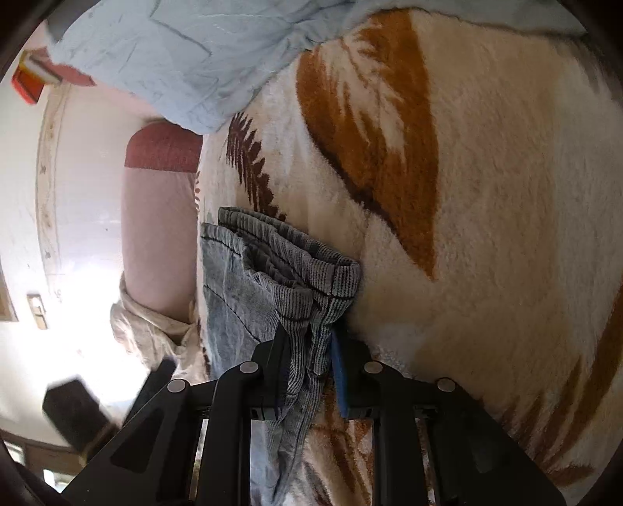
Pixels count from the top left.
<question>Camera-to-surface at x=362, y=158 range?
1: 18.0 cm 2: 34.1 cm 3: 9.5 cm</question>
<answer>3</answer>
<question>The leaf-patterned blanket at x=487, y=187 — depth?
1: 5.5 cm 2: 3.3 cm</question>
<answer>1</answer>
<question>hey which is further back, the surface at x=255, y=101 or the surface at x=403, y=231
1: the surface at x=255, y=101 2: the surface at x=403, y=231</question>
<answer>1</answer>
<question>Please tell me whether the surface at x=110, y=327 or the surface at x=183, y=313 is farther from the camera.
1: the surface at x=183, y=313 2: the surface at x=110, y=327</question>
<answer>2</answer>
<question>Distance from the leaf-patterned blanket at x=487, y=187 to the surface at x=110, y=327?
1: 107.9 cm 2: 27.7 cm 3: 54.7 cm 4: 212.7 cm</question>
<answer>1</answer>
<question>Camera distance of the surface at x=279, y=385?
1: 14.0 cm 2: 7.4 cm 3: 3.9 cm 4: 2.1 cm</question>
<answer>2</answer>
